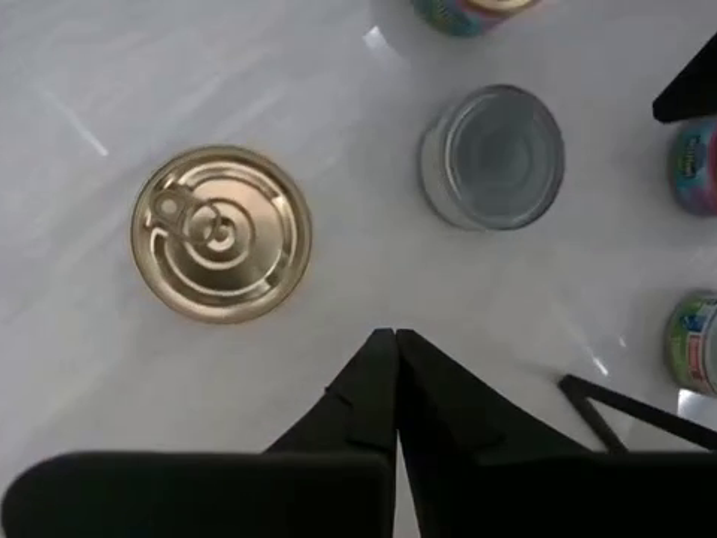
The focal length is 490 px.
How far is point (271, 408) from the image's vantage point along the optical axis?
0.935ft

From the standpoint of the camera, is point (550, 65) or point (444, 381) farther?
point (550, 65)

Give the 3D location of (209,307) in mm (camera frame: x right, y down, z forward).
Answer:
(-70, 18, 227)

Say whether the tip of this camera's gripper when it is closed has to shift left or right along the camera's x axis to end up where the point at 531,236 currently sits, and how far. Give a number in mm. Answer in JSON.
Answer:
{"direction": "right", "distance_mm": 112}

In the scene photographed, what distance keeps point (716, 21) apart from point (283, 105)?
1.157 ft

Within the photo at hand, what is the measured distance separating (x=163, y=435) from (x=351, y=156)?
0.194 metres

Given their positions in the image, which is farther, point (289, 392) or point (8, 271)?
point (289, 392)

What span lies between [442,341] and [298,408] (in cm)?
10.3

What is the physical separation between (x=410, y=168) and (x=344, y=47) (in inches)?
3.21

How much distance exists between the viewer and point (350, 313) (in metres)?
0.298

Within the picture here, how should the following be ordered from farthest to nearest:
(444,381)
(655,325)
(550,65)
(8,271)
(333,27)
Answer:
(655,325)
(550,65)
(333,27)
(8,271)
(444,381)

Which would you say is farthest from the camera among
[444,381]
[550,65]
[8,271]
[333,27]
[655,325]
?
[655,325]

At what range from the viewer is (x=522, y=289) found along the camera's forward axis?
1.107 ft

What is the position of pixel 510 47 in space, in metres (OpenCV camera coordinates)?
(0.101, -0.148, 0.324)

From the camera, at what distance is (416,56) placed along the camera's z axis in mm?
303

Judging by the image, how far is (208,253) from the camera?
0.228 metres

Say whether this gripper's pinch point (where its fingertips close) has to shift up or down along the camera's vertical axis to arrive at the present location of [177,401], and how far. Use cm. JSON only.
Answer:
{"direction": "down", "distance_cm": 5.4}

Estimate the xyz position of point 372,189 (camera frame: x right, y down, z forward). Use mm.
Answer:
(8, -49, 298)

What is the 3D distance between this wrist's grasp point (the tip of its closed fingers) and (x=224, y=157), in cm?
15.5

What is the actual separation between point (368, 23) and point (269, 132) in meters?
0.091

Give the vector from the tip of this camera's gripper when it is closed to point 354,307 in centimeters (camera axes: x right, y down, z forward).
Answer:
(-1.0, 0.3, 18.9)

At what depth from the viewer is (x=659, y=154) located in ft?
1.217

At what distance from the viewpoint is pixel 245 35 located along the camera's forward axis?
26.9 centimetres

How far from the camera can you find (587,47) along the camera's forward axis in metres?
0.345

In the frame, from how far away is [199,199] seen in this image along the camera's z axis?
0.226 m

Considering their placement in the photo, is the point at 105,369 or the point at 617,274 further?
the point at 617,274

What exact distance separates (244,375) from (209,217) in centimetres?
10.0
